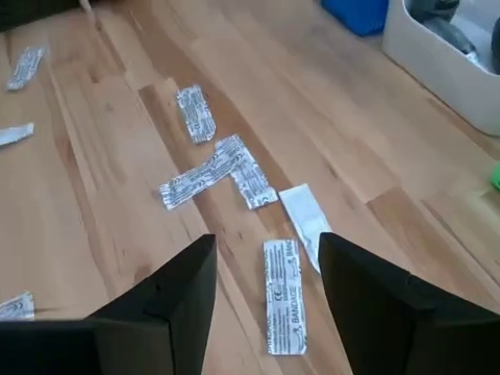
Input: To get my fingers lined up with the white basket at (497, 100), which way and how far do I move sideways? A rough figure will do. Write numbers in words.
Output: Right two hundred eighteen millimetres.
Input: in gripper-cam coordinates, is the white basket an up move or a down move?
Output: Up.
